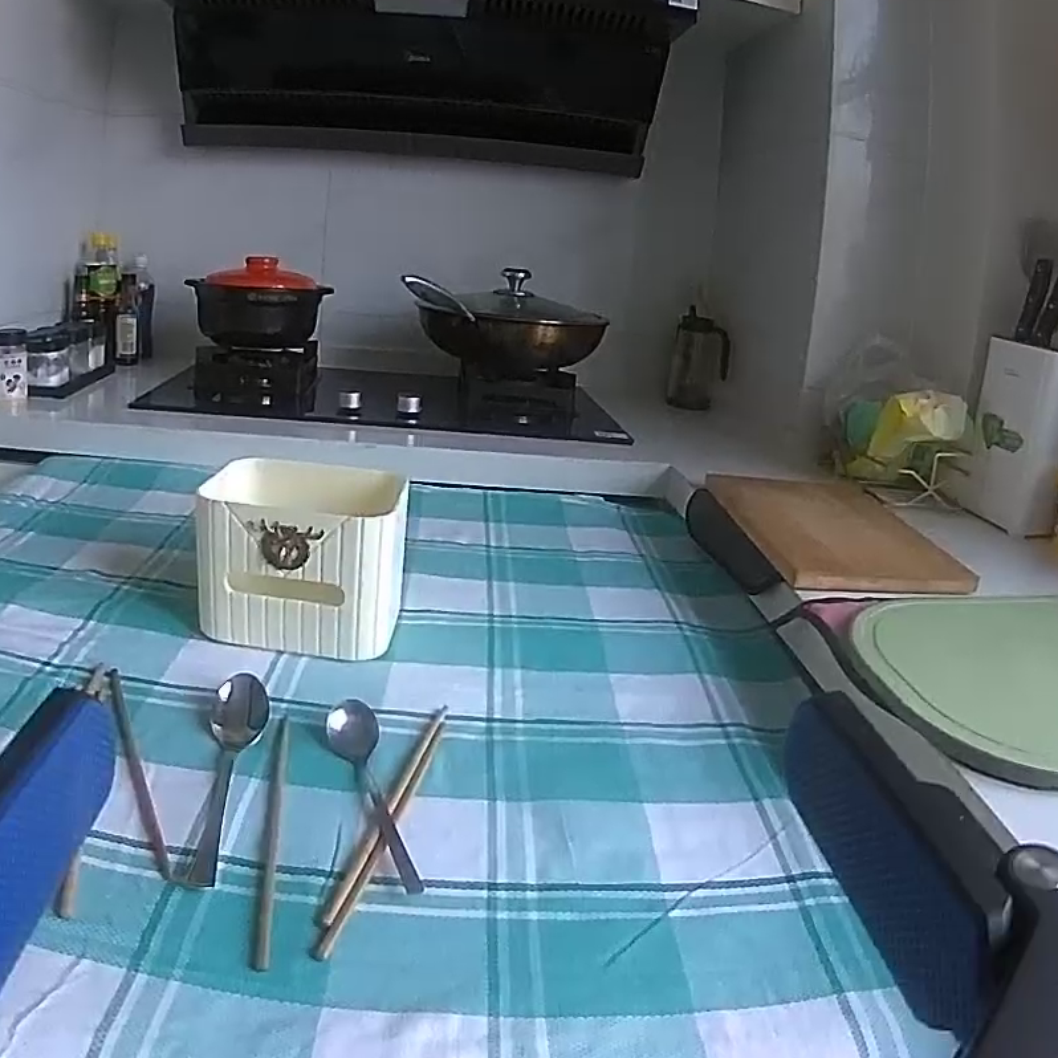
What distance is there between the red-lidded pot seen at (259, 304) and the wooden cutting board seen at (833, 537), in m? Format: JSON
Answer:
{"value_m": 0.914}
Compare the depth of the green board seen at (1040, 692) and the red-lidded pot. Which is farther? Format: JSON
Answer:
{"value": "red-lidded pot"}
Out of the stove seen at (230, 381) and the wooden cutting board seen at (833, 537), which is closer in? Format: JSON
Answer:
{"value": "wooden cutting board"}
